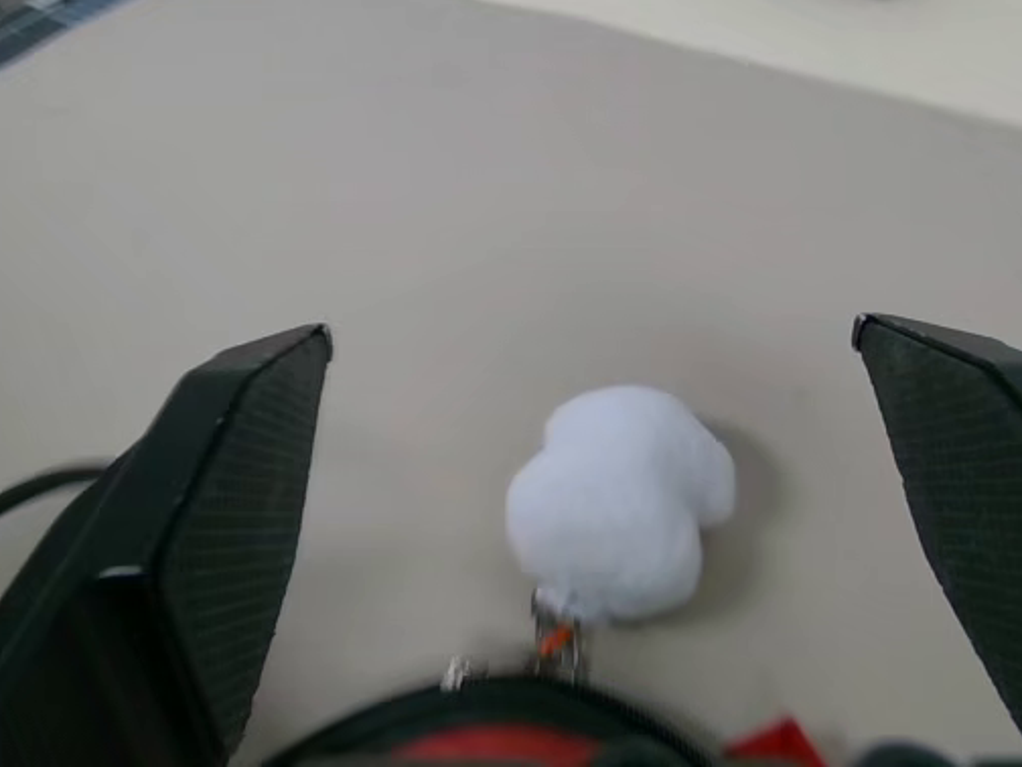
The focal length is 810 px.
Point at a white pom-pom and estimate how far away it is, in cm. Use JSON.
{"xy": [623, 487], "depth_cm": 22.0}
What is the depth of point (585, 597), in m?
0.221
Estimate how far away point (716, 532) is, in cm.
24.7
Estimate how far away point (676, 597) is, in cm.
21.9
